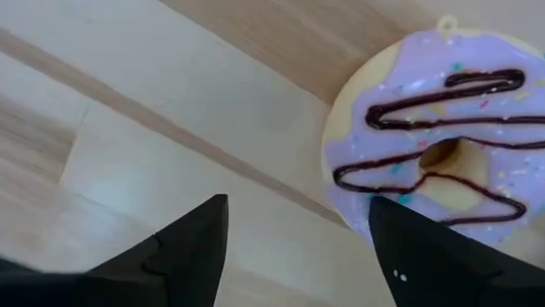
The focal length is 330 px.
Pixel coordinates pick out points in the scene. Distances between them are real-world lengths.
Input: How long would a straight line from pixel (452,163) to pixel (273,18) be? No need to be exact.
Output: about 0.08 metres
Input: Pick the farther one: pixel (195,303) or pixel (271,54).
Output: pixel (271,54)
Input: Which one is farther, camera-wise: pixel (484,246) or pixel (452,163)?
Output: pixel (452,163)
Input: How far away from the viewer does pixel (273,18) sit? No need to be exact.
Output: about 0.11 metres
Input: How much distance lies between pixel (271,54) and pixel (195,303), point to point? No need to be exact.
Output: about 0.08 metres
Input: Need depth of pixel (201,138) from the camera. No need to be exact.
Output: about 0.13 metres
